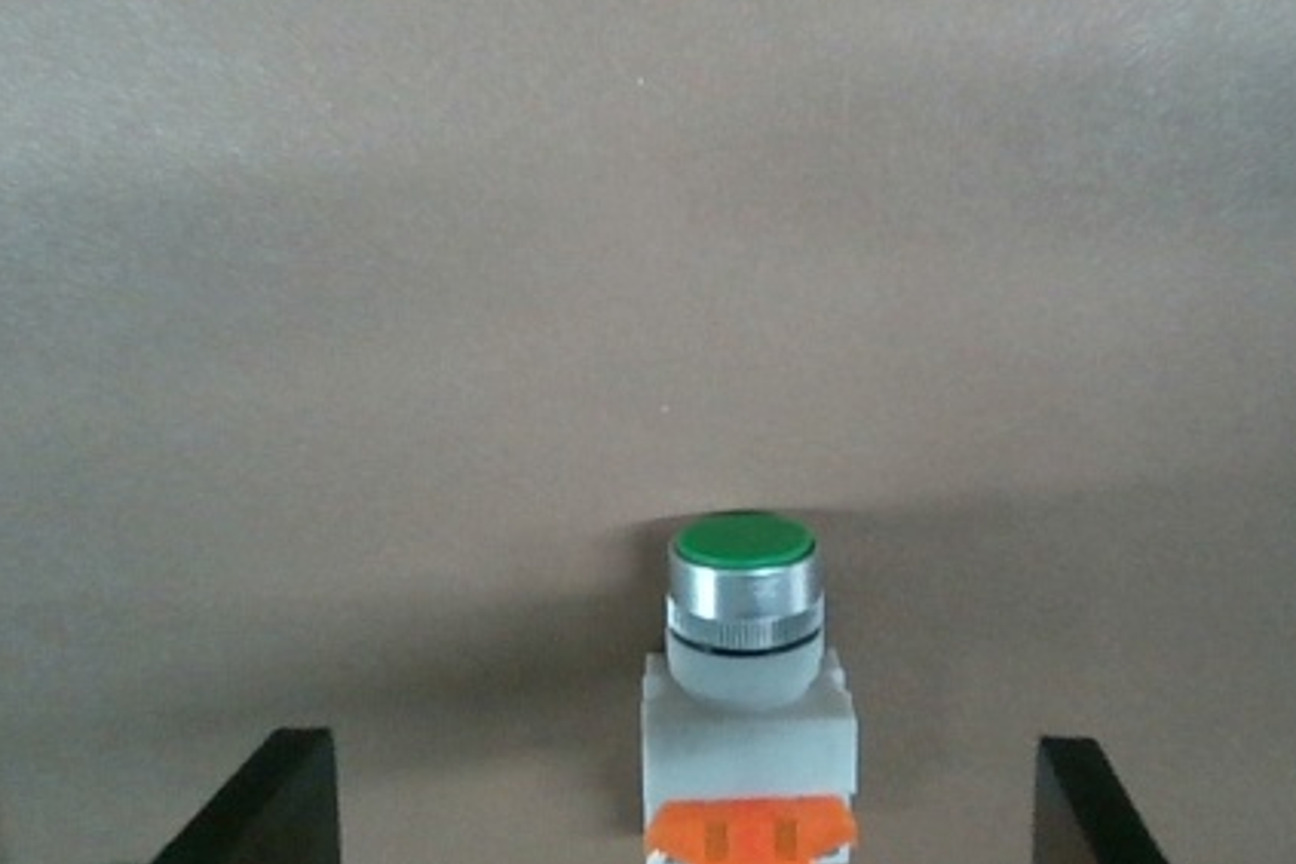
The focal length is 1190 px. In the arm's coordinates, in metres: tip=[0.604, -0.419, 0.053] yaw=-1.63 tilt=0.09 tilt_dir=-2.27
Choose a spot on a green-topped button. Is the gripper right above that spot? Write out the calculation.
Green-topped button: pixel (749, 537)
Going straight down, the gripper lands at: (687, 702)
Gap right in the image ≈ 0.013 m
Gap up in the image ≈ 0.025 m
Image right, in the arm's axes = (cos(yaw), sin(yaw)) = (cos(-1.63), sin(-1.63)) = (-0.059, -0.998)
Image up, in the arm's axes = (-sin(yaw), cos(yaw)) = (0.998, -0.059)
Move = gap right × image right + gap up × image up = 0.013 × (-0.059, -0.998) + 0.025 × (0.998, -0.059) = (0.024, -0.014) m
Goal = tip + move = (0.604, -0.419) + (0.024, -0.014) = (0.628, -0.433) m
Length of the move = √(0.024² + (-0.014)²) = 0.028 m
Lined up (within 0.02 m)? 0.028 ≥ 0.02, so no
